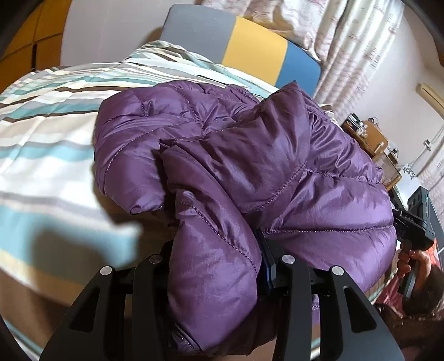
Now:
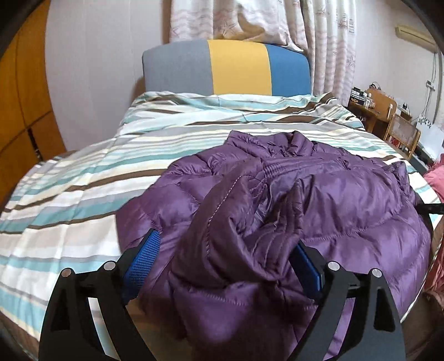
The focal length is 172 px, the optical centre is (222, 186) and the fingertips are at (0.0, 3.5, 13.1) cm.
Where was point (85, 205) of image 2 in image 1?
[70, 103]
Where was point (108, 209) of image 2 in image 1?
[92, 108]
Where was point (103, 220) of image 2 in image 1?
[84, 115]
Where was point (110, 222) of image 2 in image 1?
[90, 117]
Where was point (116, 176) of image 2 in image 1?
[111, 86]
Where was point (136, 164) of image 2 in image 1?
[135, 83]
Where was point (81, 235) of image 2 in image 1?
[55, 125]
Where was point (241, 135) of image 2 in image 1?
[240, 88]
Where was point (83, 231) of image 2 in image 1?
[58, 122]
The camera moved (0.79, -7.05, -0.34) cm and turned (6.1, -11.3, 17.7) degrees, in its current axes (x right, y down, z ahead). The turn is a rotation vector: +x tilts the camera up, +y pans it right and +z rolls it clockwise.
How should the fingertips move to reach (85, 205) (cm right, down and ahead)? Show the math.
Match in image 1: (70, 103)
Lens distortion: too large to triangulate
Estimated depth ≈ 22.6 cm
Right of the camera ≈ -23.6 cm
Down from the camera ≈ 3.3 cm
Offset = (right, down, depth) - fingertips = (-23.6, 3.3, 22.6) - (0.0, 3.5, 13.1) = (-23.6, -0.2, 9.5) cm
Is that point where the fingertips would close? no
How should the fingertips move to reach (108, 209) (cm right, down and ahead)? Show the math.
Match in image 1: (92, 108)
Lens distortion: too large to triangulate
Estimated depth ≈ 22.1 cm
Right of the camera ≈ -17.6 cm
Down from the camera ≈ 3.5 cm
Offset = (right, down, depth) - fingertips = (-17.6, 3.5, 22.1) - (0.0, 3.5, 13.1) = (-17.6, 0.0, 9.0) cm
Is that point where the fingertips would close? no
